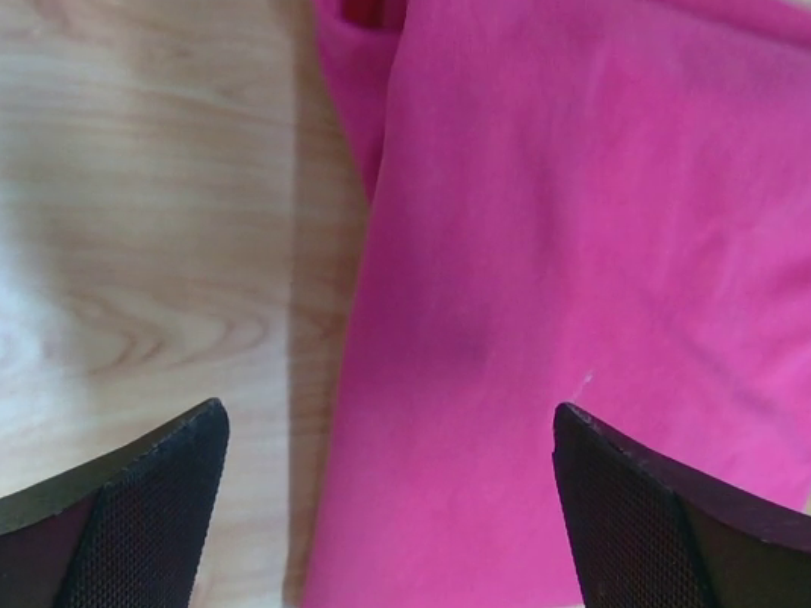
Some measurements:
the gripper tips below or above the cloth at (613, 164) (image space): below
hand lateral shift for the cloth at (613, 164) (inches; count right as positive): +2.5
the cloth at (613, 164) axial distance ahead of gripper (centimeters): 6.4
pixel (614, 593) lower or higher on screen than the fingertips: lower
